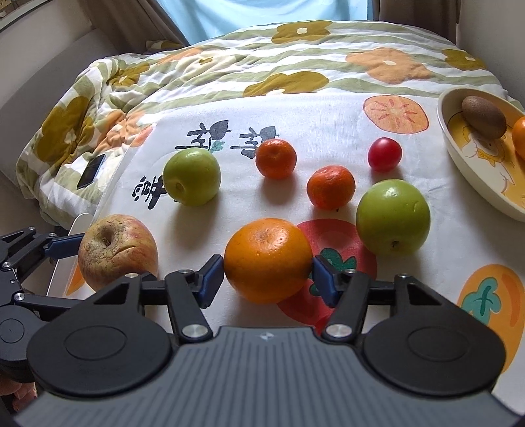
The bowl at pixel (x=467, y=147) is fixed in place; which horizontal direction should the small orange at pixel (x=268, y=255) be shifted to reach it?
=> right
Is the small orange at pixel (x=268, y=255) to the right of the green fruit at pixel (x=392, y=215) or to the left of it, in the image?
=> left
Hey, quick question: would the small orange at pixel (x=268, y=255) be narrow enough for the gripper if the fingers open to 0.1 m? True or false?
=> true
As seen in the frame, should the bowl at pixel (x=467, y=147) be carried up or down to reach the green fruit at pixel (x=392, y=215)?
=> down
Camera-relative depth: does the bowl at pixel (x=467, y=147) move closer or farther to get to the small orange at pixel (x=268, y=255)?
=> closer
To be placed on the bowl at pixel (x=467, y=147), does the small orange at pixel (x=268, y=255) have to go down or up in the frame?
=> up
